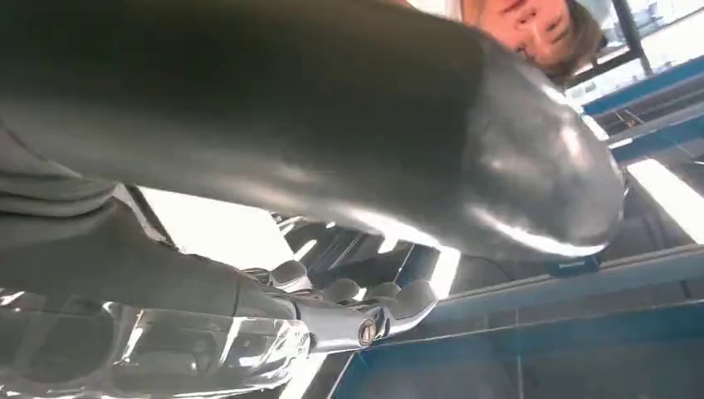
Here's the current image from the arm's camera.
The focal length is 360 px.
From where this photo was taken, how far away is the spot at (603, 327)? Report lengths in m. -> 1.60
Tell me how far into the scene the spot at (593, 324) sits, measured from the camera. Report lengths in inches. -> 64
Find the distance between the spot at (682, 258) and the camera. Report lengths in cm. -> 156
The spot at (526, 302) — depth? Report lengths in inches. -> 77
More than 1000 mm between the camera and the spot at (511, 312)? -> Yes.
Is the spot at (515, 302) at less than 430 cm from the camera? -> Yes.
